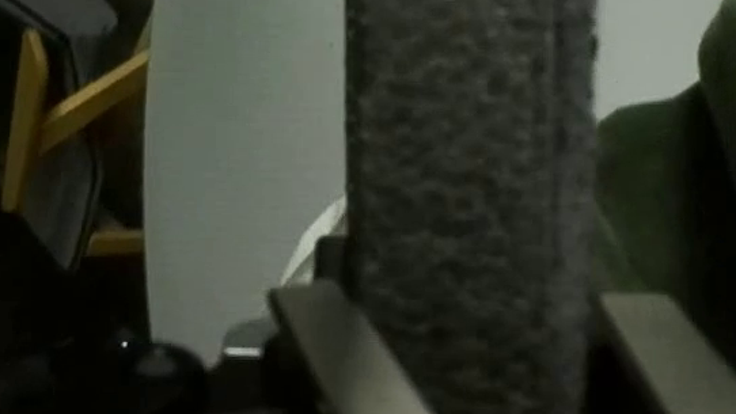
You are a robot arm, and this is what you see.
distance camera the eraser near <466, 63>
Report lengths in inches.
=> 4.4in.
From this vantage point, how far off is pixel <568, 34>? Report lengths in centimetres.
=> 11.3cm.
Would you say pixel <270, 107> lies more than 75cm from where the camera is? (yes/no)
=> No.
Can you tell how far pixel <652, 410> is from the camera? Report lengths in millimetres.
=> 102mm.
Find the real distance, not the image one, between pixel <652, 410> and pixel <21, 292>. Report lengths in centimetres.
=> 267.6cm.
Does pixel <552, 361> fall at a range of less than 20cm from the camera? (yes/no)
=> Yes.
